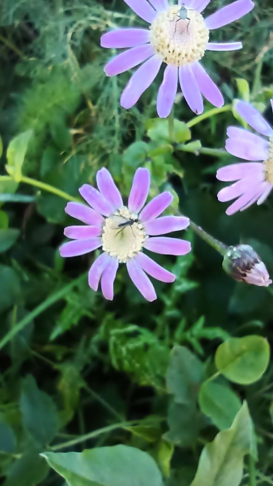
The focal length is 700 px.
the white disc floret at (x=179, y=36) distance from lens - 6.2 in.
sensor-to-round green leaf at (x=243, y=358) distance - 6.9 in.
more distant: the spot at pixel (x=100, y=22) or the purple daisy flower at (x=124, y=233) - The spot at pixel (x=100, y=22).
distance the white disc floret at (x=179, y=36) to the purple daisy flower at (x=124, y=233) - 1.9 in.
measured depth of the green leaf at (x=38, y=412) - 7.1 in.
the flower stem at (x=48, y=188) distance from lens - 6.7 in.
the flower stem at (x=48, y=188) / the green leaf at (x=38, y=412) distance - 2.3 in.
